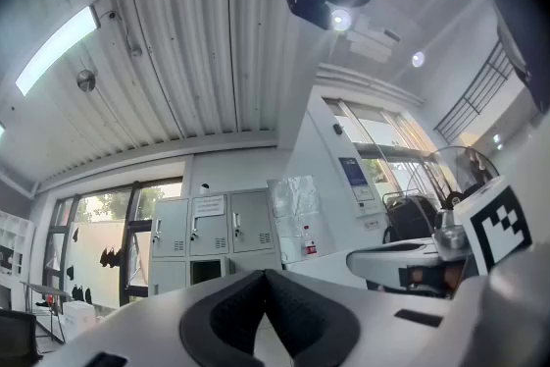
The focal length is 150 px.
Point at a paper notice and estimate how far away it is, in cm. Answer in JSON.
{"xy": [210, 206], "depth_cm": 103.0}
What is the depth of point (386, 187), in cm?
210.3
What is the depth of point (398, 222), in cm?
143.7
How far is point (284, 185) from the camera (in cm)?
122.6
